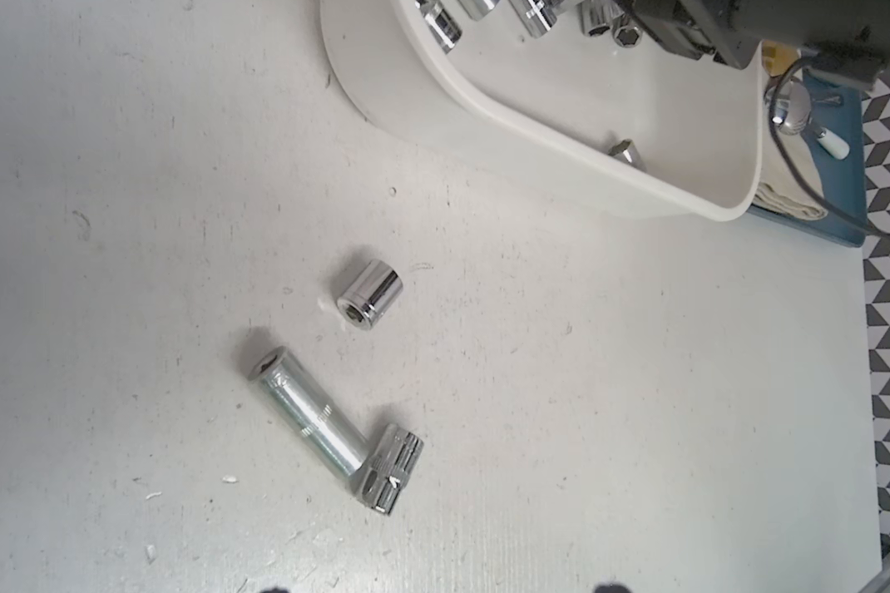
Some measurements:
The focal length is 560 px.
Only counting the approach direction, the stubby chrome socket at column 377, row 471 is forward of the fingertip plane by 0.097 metres.
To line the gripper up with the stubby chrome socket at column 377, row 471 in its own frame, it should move 0.010 metres to the left and 0.072 metres down.
